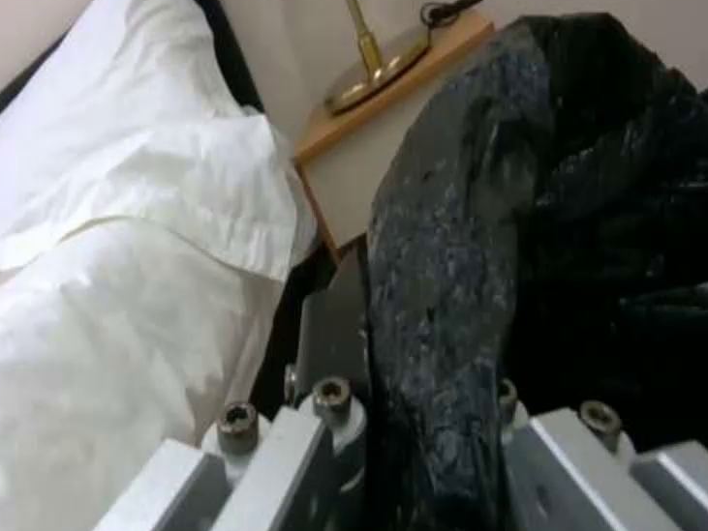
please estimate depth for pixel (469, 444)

8.9 centimeters

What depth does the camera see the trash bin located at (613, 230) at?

16.8 centimeters

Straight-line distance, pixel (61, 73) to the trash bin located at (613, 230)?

116.7 centimeters

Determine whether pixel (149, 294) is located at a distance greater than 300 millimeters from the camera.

yes

